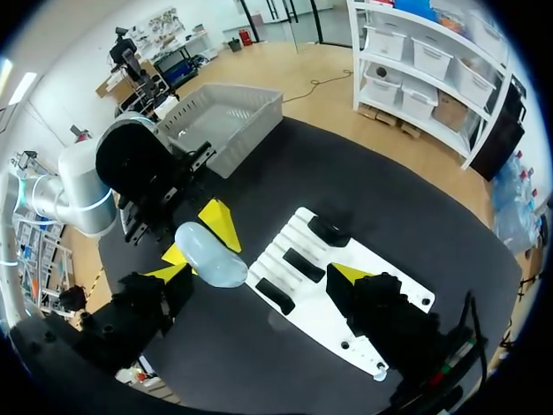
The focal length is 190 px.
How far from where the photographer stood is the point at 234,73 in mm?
2285

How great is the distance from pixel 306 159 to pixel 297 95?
5.519 ft

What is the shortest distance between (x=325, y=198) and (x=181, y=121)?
1.678ft

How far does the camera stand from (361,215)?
0.294m

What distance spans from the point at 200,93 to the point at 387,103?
1.407 meters

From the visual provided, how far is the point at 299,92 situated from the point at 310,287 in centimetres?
196.9

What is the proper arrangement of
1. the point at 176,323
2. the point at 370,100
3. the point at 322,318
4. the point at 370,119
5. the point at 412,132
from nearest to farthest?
the point at 322,318 < the point at 176,323 < the point at 412,132 < the point at 370,100 < the point at 370,119

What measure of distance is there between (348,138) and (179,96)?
2759mm

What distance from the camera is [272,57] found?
7.590 ft

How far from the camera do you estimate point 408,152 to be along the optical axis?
1.134m

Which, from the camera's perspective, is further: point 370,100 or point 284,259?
point 370,100

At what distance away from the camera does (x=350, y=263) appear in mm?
261

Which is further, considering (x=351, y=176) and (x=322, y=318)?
(x=351, y=176)

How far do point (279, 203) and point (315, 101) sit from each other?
1636 millimetres

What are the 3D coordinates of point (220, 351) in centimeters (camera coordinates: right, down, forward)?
(-9.2, 25.2, 24.1)

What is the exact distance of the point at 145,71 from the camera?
50.32 inches

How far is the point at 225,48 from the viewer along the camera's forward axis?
321.1 centimetres

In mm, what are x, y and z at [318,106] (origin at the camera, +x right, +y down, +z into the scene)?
(403, -938, 1533)

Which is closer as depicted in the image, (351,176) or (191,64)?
(351,176)

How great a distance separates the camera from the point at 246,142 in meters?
0.373

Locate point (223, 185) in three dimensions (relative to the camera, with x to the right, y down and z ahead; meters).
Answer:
(-0.111, -0.046, 0.384)

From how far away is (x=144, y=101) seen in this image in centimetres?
200.1

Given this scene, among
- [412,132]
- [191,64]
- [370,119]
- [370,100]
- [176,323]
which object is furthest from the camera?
[191,64]
